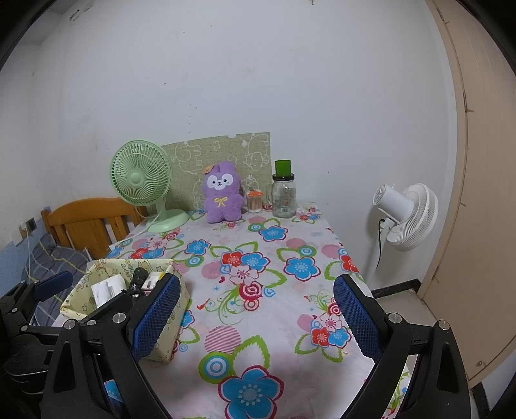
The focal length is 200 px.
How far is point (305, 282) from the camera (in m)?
0.38
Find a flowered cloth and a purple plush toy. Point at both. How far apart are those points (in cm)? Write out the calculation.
Flowered cloth: at (266, 344), depth ≈ 26.3 cm
Purple plush toy: at (221, 184), depth ≈ 66.4 cm
Offset in the image plane ≈ 34.1 cm
Depth offset = 66.4 − 26.3 = 40.1 cm
Distance = √(offset in the image plane² + depth offset²) = √(34.1² + 40.1²) = 52.6 cm
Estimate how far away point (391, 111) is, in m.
0.61
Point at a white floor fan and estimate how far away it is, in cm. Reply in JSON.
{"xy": [411, 211], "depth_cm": 58.5}
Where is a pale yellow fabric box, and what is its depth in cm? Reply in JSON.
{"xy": [108, 268], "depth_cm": 32.4}
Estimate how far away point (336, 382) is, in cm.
18.5
